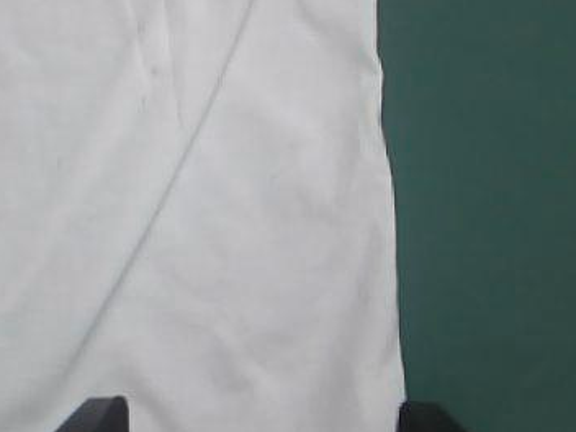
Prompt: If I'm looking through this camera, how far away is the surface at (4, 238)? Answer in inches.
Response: I'd say 14.2 in.

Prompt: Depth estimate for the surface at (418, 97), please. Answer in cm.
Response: That's 36.2 cm.

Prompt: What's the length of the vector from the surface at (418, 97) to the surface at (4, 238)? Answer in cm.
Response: ~19.5 cm

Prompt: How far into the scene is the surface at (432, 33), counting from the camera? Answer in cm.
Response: 36.7 cm, roughly.

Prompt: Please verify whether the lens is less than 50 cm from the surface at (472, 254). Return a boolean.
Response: true

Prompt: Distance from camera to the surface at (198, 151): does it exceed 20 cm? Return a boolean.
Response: true

